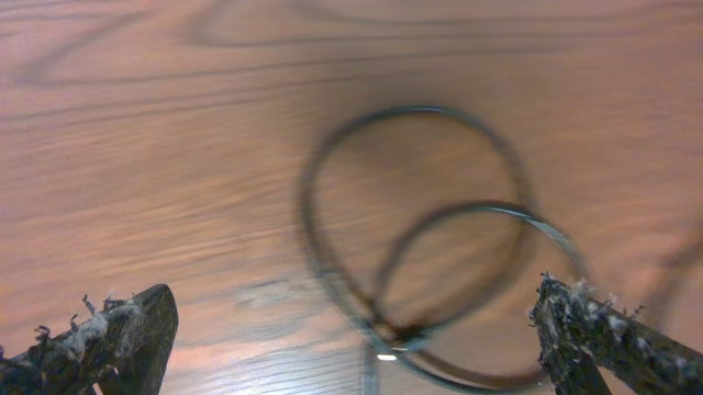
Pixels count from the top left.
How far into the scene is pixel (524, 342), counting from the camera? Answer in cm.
24.9 cm

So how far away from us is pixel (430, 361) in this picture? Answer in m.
0.248 m

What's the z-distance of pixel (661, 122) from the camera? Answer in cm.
27.7 cm

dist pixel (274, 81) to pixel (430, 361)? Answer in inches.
9.5 in

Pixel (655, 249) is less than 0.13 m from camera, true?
No

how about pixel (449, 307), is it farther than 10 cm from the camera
Yes

